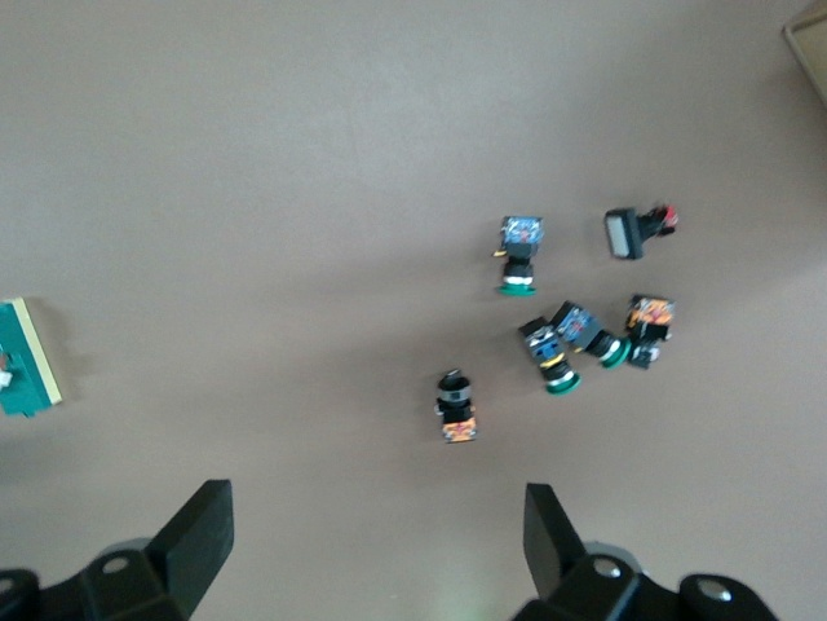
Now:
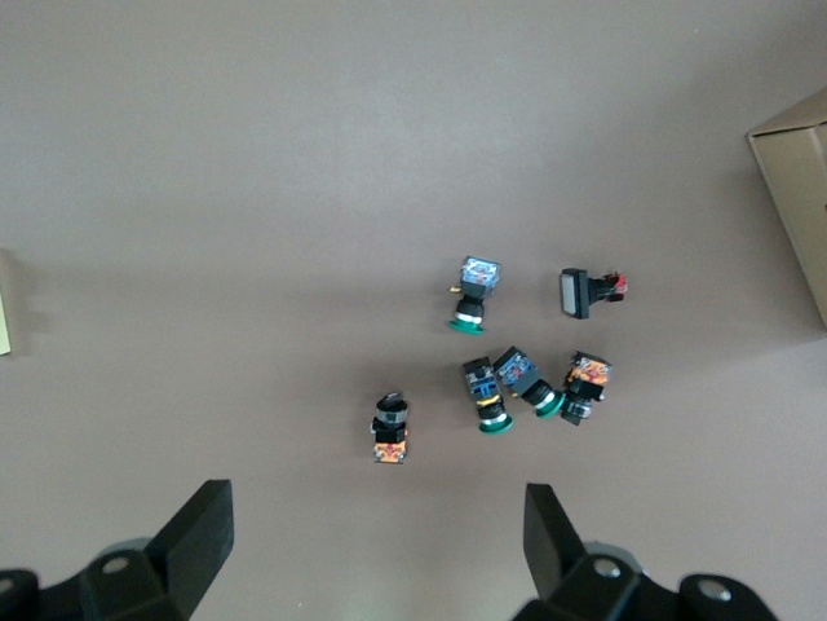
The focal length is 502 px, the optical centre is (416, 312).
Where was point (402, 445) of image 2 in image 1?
[471, 422]
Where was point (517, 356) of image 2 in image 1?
[574, 310]
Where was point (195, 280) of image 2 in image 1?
[231, 293]
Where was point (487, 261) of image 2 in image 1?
[528, 218]
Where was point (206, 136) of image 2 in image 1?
[214, 142]
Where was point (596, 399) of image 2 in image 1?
[662, 339]
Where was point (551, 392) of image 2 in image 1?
[615, 341]
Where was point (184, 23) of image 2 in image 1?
[170, 28]
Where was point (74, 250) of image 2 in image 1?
[103, 285]
